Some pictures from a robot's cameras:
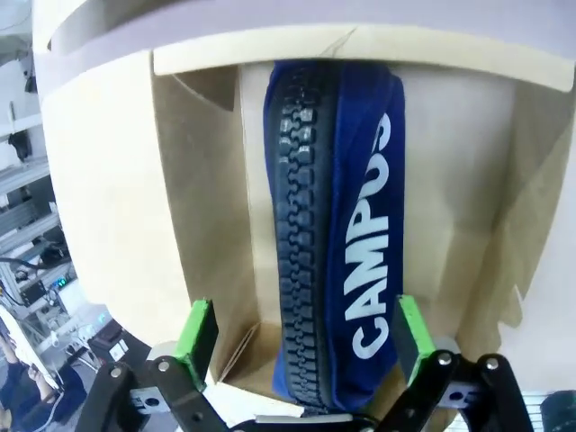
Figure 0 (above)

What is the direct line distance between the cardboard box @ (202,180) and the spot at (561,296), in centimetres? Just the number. 28.1
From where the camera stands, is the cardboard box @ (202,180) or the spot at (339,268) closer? spot at (339,268)
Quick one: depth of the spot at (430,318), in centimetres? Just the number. 23.4
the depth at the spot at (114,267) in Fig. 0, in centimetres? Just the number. 24.1
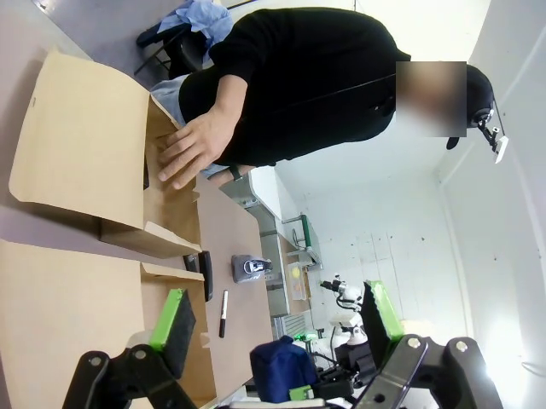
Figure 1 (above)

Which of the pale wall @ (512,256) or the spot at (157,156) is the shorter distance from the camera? spot at (157,156)
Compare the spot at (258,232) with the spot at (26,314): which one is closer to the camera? spot at (26,314)
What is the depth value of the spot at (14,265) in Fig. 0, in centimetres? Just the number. 121.1
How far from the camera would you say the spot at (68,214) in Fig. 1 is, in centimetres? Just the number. 35.9
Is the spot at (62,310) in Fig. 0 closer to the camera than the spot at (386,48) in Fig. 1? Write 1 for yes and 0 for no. 0
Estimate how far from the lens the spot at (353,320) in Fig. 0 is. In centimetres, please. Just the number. 18.6
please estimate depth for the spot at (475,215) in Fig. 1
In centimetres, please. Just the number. 280.7
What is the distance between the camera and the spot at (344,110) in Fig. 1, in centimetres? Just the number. 74.1
